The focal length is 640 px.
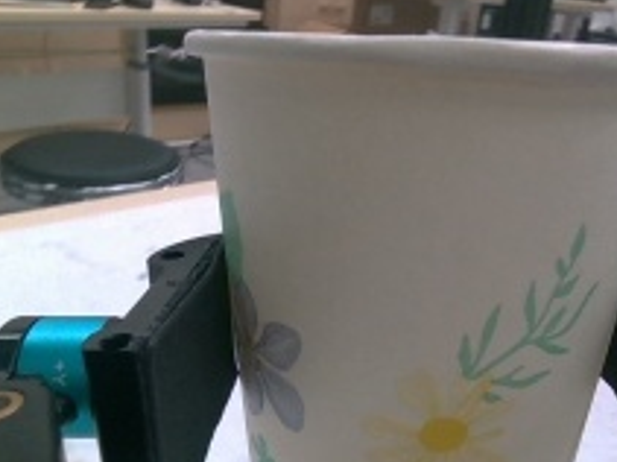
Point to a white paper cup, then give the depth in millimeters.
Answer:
(431,305), 70 millimeters

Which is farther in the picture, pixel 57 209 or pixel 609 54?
pixel 57 209

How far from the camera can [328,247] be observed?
2.85 inches

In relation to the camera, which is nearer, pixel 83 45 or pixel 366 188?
pixel 366 188

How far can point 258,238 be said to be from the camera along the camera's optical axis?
3.14 inches

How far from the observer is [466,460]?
0.08 m

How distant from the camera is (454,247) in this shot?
0.07 metres

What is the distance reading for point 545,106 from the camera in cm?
6.2

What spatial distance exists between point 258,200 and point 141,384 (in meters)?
0.03

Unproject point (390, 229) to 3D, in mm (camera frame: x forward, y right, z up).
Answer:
(68, 9, 0)

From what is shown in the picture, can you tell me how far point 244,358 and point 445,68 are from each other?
0.05 metres

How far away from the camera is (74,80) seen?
1.92m

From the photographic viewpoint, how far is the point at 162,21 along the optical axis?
1499 mm

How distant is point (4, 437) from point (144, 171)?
1.13 meters

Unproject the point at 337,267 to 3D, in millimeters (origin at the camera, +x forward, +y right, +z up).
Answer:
(73, 3, -4)

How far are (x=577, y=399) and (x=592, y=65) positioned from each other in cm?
4.5

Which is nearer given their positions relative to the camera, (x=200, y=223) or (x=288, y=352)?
(x=288, y=352)

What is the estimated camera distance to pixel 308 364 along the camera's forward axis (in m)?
0.08
